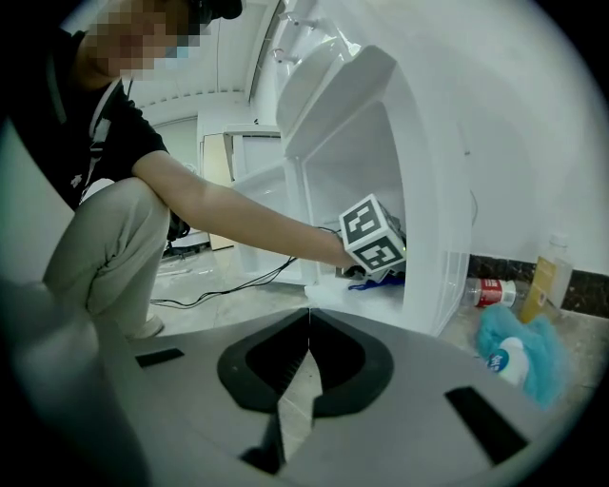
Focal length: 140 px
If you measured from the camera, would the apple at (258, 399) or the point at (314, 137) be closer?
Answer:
apple not visible
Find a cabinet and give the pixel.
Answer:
(428, 190)
